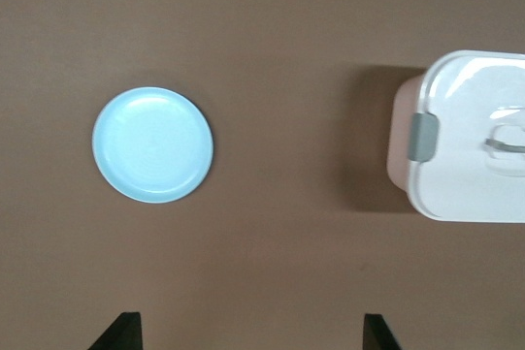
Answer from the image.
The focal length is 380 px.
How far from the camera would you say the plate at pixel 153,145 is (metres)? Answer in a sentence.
Along the camera's viewing axis, the plate at pixel 153,145 is 0.615 m out.
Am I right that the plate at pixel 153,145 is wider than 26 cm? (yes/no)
no
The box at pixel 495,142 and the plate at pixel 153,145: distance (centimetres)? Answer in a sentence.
In the real scene, the box at pixel 495,142 and the plate at pixel 153,145 are separated by 51.9 cm, point to point.
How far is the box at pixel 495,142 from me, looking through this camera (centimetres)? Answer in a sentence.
The z-distance from the camera to the box at pixel 495,142 is 53.1 cm.
